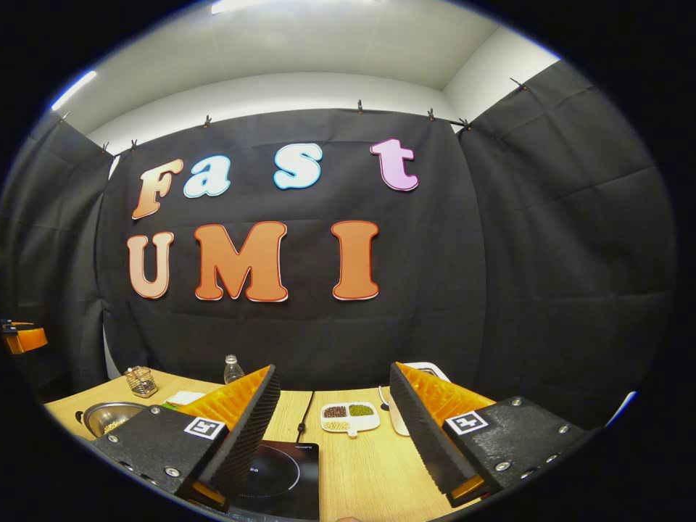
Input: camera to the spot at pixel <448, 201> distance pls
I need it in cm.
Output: Close to 83.9 cm.
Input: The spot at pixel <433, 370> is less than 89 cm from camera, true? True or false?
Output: true
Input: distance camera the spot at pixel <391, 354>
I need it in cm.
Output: It's roughly 75.0 cm from the lens.
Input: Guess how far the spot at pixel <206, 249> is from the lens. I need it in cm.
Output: 72.3 cm.
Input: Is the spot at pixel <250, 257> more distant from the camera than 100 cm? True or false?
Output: false
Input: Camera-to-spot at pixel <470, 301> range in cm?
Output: 79.3 cm.
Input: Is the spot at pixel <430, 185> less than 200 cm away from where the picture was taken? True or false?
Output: true
